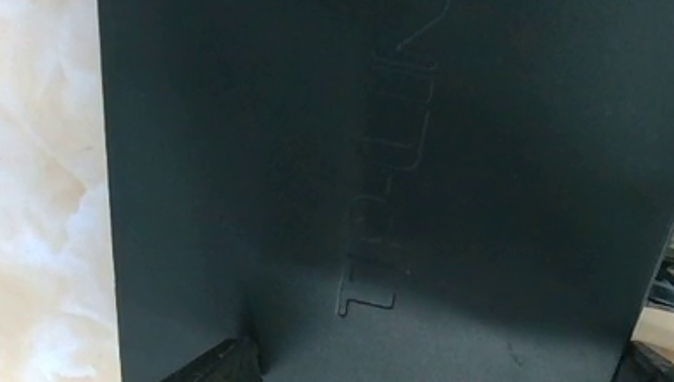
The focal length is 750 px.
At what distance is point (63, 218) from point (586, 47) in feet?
0.411

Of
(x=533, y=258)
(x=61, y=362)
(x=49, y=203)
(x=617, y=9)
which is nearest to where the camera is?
(x=617, y=9)

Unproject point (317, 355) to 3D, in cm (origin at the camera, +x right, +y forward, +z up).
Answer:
(-0.4, 14.6, -3.2)

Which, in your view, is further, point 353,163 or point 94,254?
point 94,254

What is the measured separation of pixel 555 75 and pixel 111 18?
7.0 cm

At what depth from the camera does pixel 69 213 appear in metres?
0.179

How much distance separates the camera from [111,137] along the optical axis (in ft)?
0.444

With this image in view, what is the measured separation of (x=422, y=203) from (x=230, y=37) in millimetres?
41

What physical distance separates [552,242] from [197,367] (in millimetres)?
63

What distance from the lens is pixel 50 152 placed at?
0.173 meters

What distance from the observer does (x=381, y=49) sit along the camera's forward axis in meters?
0.117

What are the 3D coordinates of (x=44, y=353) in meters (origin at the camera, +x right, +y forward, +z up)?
(-0.076, 0.202, -0.043)

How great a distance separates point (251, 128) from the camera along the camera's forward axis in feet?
0.421

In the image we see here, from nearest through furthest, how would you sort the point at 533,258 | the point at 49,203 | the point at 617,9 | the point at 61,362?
the point at 617,9, the point at 533,258, the point at 49,203, the point at 61,362

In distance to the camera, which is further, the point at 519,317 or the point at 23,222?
the point at 23,222

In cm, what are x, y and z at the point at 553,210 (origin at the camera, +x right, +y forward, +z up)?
(3.6, 12.2, -0.3)

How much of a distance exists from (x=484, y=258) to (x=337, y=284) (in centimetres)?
2.8

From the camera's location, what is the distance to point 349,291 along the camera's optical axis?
0.452ft

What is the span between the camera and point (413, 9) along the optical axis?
11.3 centimetres

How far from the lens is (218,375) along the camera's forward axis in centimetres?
12.4

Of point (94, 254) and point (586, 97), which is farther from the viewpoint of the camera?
point (94, 254)

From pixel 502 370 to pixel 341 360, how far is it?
0.103 ft

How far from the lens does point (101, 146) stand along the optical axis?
0.169 m
